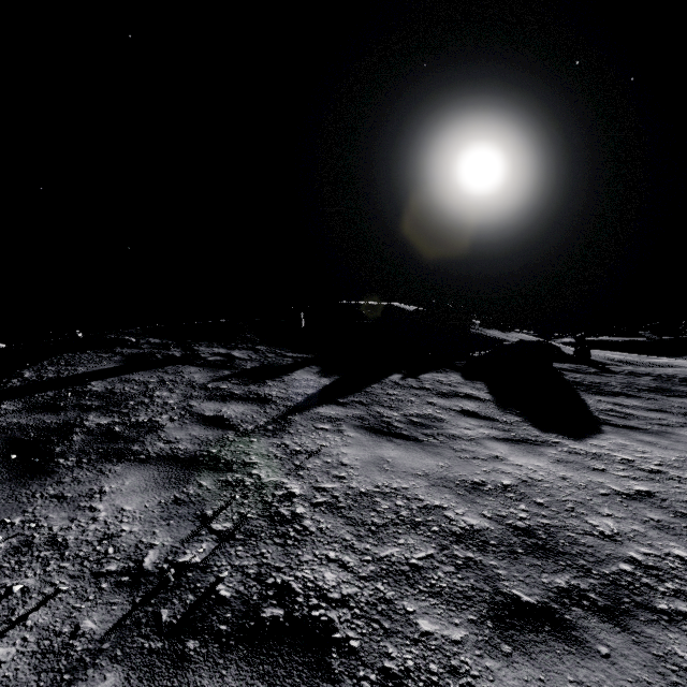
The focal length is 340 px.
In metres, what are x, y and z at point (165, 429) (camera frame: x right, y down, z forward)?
(-2.28, 1.11, 4.40)

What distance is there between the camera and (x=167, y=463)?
3.58 meters

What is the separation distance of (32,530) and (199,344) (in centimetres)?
777

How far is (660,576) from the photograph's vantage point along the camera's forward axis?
226cm

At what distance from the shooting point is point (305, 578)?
7.12 ft

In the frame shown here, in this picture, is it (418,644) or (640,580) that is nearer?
(418,644)

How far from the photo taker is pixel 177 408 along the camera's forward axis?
201 inches

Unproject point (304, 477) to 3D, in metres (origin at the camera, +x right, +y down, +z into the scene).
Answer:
(-0.39, 1.33, 3.41)

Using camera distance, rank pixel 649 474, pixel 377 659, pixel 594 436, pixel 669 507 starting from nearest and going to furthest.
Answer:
1. pixel 377 659
2. pixel 669 507
3. pixel 649 474
4. pixel 594 436

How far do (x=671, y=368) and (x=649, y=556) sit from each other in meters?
16.9

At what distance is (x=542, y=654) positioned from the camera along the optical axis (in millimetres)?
1735

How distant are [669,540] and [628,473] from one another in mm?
1310

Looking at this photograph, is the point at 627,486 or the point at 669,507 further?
the point at 627,486

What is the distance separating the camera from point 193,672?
63.0 inches

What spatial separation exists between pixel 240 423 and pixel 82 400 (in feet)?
8.23

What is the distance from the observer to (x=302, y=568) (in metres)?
2.25

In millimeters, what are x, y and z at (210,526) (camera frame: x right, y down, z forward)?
(-1014, 1400, 2627)

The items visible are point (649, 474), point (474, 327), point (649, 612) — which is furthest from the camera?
point (474, 327)

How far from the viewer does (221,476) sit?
3379 millimetres

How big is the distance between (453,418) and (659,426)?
3560 millimetres

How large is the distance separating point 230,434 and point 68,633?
269 cm

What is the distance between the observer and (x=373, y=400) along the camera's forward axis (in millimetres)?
6176

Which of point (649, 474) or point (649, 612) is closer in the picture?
point (649, 612)
